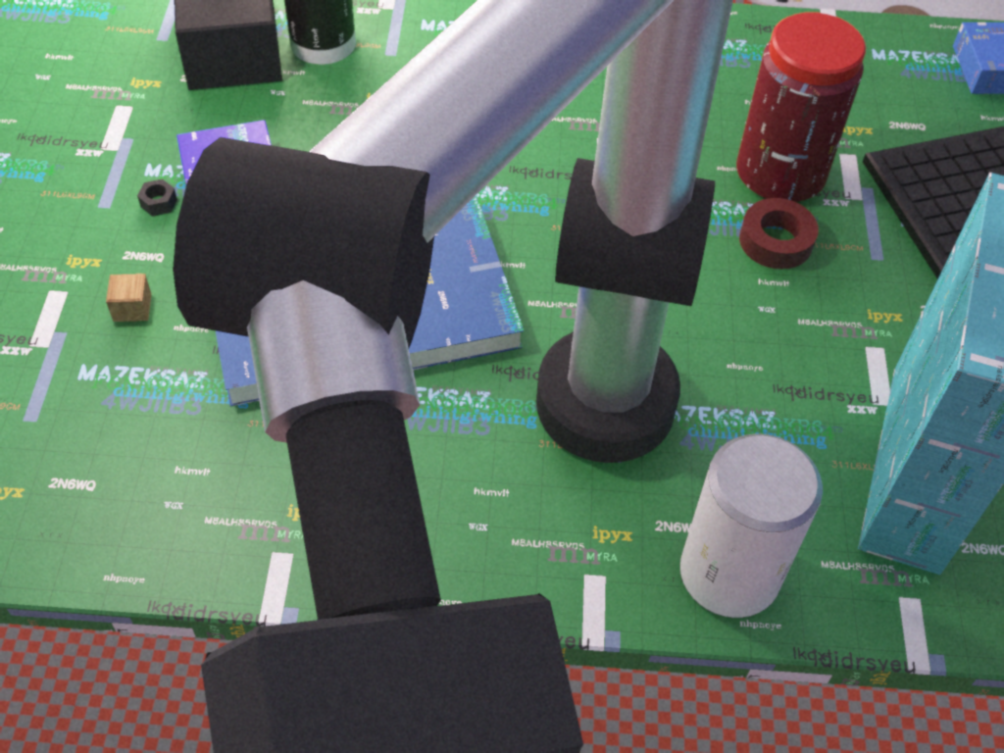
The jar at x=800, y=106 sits 0.925m from the camera.
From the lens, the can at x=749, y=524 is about 0.701m away.
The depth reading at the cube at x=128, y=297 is 0.903m.
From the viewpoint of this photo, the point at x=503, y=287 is 0.925m away.
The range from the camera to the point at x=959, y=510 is 0.757m.
